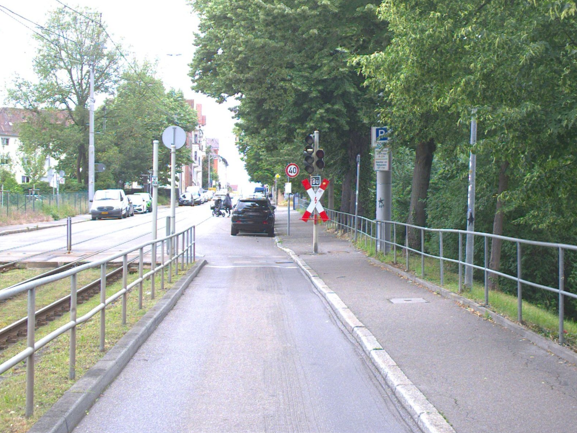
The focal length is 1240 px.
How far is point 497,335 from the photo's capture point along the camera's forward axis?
13811 millimetres

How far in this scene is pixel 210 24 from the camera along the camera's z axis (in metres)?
48.4

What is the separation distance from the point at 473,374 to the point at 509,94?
372cm

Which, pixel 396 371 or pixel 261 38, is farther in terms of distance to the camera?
pixel 261 38

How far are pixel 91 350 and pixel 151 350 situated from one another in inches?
25.9

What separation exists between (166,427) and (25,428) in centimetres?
103

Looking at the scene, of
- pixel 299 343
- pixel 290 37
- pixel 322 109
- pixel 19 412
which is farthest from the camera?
pixel 322 109

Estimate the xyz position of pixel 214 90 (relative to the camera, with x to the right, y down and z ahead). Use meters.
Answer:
(-2.86, -4.85, 47.80)

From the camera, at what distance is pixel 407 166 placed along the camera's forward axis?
3910 centimetres

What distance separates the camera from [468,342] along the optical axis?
13059 millimetres

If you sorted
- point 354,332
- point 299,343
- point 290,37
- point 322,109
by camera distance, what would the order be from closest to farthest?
point 299,343 < point 354,332 < point 290,37 < point 322,109

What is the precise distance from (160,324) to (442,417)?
249 inches

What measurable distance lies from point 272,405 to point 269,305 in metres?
9.07

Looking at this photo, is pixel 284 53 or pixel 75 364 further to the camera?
pixel 284 53

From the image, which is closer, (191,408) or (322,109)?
(191,408)

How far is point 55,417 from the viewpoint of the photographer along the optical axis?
27.1ft

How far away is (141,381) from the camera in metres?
10.9

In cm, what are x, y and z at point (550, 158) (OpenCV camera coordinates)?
(277, -61, 1316)

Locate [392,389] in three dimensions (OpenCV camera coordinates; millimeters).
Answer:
(876, 1453, 10498)

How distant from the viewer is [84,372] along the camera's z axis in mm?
10448

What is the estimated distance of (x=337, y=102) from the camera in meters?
42.4

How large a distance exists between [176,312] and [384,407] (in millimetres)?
7579

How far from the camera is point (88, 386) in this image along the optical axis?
31.4 feet
